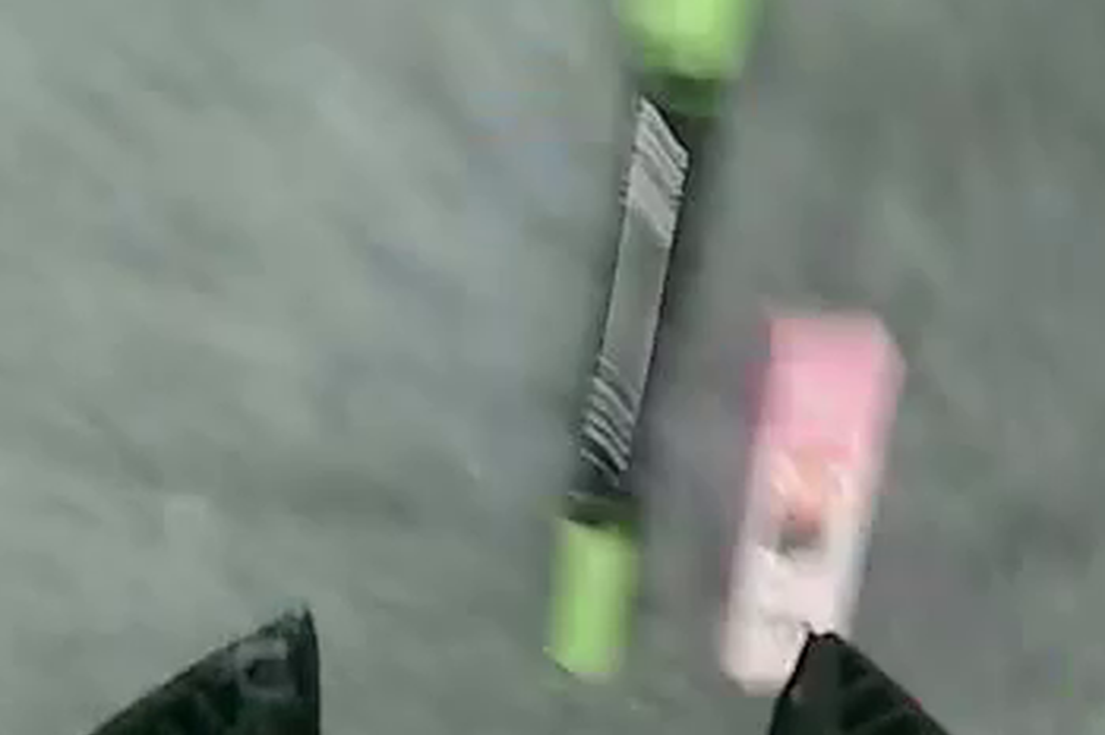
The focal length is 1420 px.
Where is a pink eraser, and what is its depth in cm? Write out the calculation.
Location: (803, 490)
Edge pixels: (744, 493), (871, 514)
Span in pixels = sqrt((871 - 744)^2 + (514 - 493)^2) = 129 px
True span ≈ 1.9 cm
Distance = focal length * true span / span in pixels = 1420 * 1.9 / 129 = 20.9 cm
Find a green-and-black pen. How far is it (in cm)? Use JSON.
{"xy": [633, 288], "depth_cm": 21.9}
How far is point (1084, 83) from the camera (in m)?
0.211
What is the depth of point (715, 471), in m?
0.229
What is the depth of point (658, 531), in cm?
23.2
